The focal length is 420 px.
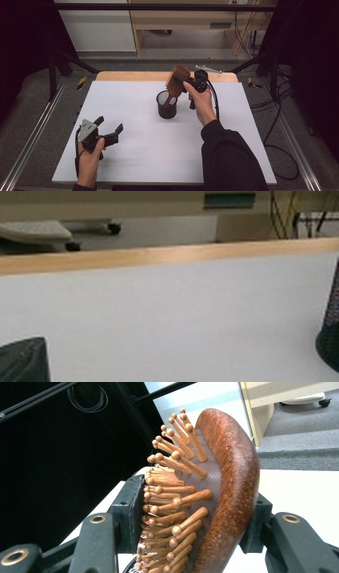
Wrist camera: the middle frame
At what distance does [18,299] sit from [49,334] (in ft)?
0.207

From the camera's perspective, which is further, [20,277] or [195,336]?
[20,277]

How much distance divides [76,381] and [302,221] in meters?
1.621

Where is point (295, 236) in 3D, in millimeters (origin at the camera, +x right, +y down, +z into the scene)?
(522, -203, 1749)

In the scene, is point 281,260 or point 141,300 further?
point 281,260

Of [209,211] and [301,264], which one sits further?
[209,211]

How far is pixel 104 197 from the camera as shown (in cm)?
146.4

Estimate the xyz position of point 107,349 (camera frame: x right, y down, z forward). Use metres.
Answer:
(-0.043, 0.046, 0.304)

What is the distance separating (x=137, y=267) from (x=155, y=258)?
70 mm

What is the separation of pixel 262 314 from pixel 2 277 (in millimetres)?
235

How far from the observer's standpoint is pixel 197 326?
1.118ft

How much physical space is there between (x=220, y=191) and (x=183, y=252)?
1116 millimetres

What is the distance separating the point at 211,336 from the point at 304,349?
0.073 metres

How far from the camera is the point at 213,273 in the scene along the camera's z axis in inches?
17.08

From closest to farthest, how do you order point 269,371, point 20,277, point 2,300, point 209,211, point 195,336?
point 269,371 → point 195,336 → point 2,300 → point 20,277 → point 209,211

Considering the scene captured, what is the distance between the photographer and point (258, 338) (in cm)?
33.0

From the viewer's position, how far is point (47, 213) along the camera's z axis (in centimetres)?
143.1

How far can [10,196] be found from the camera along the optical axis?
4.480ft

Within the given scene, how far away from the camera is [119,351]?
0.303 m

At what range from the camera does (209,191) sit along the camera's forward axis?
5.153 feet

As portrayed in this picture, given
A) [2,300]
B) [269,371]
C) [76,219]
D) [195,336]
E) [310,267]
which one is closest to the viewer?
[269,371]

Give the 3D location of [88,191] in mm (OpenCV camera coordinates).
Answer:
(-260, -304, 1438)

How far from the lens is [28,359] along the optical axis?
8.5cm
